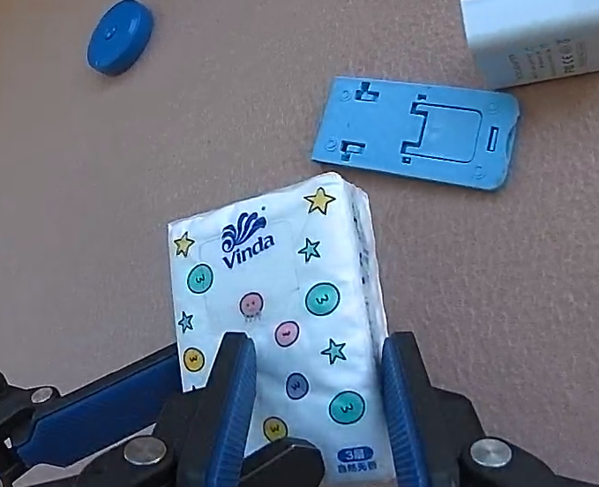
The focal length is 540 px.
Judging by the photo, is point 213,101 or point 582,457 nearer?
point 582,457

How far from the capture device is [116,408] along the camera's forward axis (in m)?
0.137

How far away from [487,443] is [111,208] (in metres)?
0.251

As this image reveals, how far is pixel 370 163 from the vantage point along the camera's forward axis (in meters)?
0.200

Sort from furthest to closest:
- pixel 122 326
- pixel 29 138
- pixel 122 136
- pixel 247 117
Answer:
1. pixel 29 138
2. pixel 122 136
3. pixel 122 326
4. pixel 247 117

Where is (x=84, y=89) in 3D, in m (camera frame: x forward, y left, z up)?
(0.331, 0.144, 0.100)

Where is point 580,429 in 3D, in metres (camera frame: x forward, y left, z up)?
(0.149, -0.088, -0.060)

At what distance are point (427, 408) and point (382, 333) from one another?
1.37 inches

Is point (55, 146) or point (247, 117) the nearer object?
point (247, 117)

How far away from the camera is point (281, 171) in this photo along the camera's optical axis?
22.9 cm

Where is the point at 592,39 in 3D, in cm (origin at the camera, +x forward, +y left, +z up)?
(14.3, -9.1, 6.3)

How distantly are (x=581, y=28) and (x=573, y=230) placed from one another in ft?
0.213

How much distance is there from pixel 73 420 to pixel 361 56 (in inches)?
6.92

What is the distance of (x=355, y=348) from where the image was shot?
0.393 ft

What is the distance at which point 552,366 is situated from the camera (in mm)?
158

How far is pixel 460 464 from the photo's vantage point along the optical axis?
7.9 centimetres

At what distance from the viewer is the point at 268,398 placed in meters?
0.126

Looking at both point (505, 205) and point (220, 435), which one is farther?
point (505, 205)

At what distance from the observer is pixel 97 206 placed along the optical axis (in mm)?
296

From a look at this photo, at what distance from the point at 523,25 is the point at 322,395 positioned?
123 mm

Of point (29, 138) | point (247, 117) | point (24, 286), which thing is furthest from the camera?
point (29, 138)

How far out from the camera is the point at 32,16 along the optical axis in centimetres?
41.6

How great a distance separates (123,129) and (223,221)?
18.9 centimetres
